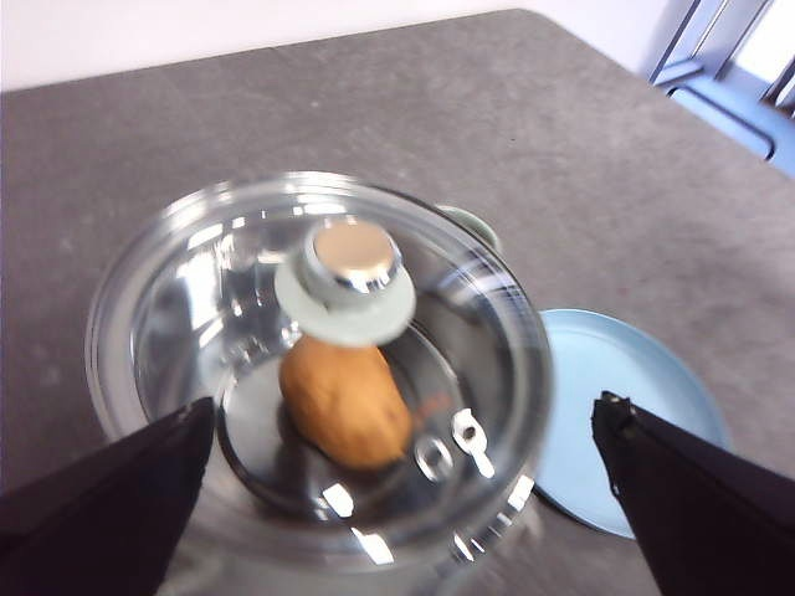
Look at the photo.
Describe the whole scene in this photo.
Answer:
A transparent lid with a round knob covers a shiny metal pot or bowl, and an orange-brown, potato-like object can be seen through it. The pot sits on a dark grey tabletop next to a round plate, with part of a small pale green object behind it. Two dark gripper fingers reach in from the lower left and right edges.
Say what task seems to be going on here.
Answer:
The gripper seems to be handling the clear lid of a pot, either putting it on or taking it off.
What is the distance between the camera and the knob seen at (353, 268)? No need to be exact.
Answer:
The camera is 26 centimetres from the knob seen at (353, 268).
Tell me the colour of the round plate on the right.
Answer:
The plate is light blue.
Are my finger tips less than 8 centimetres off from the orange-brown potato seen at (345, 399)?
Answer:
no
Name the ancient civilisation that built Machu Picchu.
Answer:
Machu Picchu was built by the Inca civilisation.
